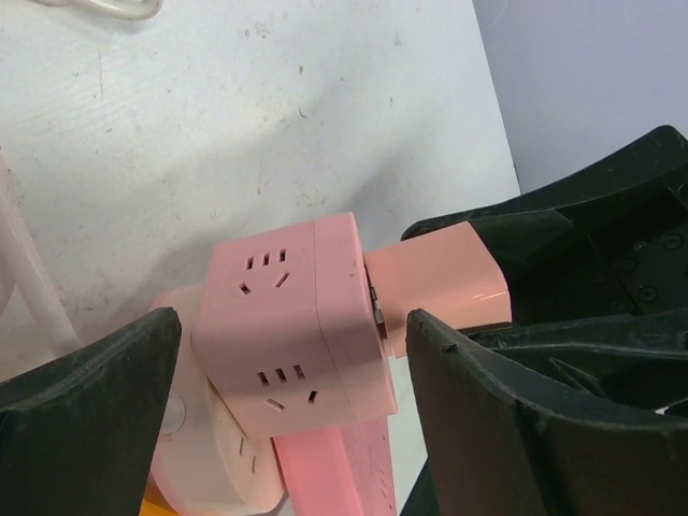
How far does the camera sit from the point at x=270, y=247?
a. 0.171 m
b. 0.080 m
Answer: a
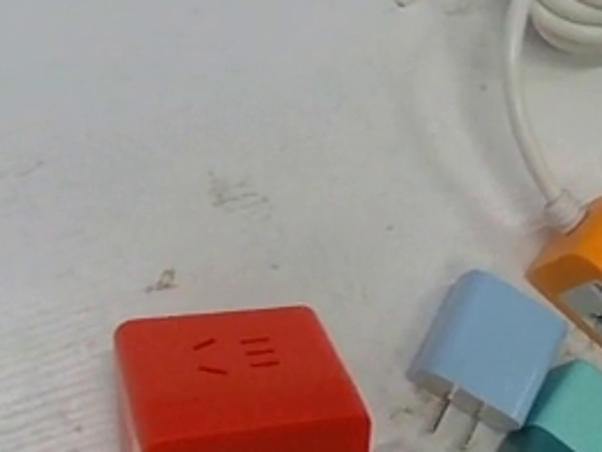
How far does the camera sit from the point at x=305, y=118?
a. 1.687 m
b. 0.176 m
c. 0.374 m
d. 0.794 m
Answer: c
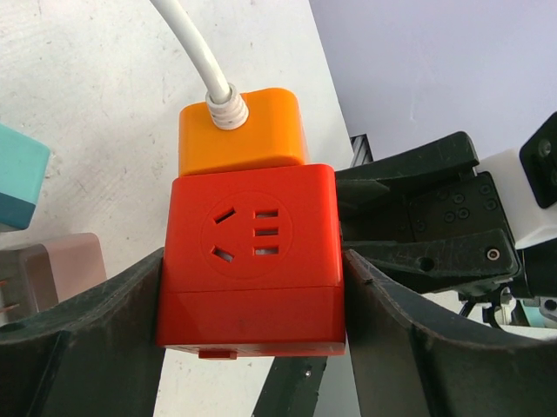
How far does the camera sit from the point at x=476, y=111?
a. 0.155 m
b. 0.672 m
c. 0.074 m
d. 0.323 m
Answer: b
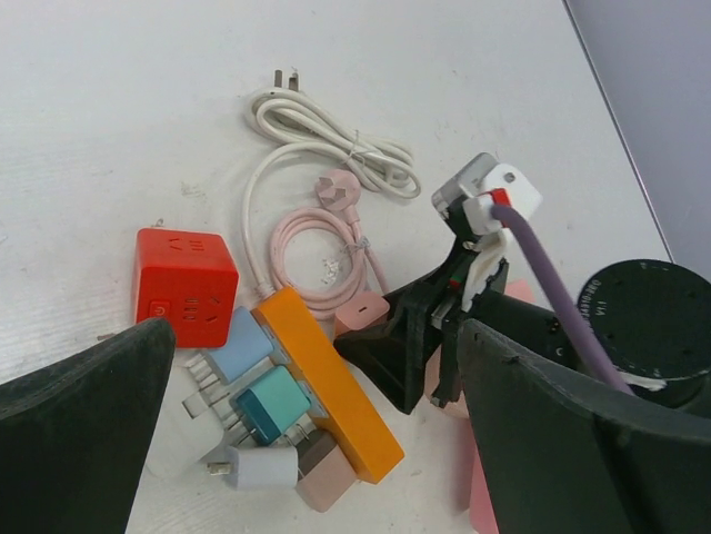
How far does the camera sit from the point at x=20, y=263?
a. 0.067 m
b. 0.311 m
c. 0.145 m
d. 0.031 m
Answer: b
